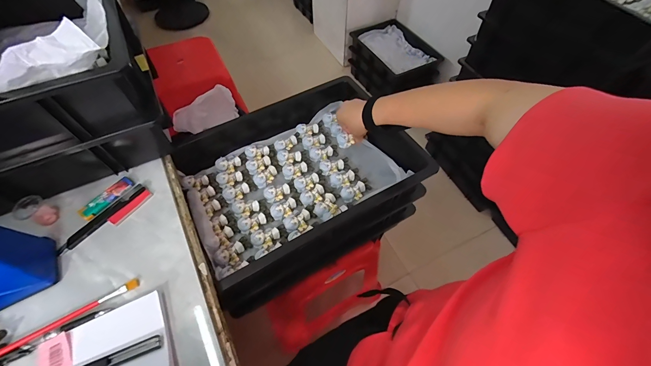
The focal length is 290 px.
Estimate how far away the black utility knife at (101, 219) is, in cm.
42.1
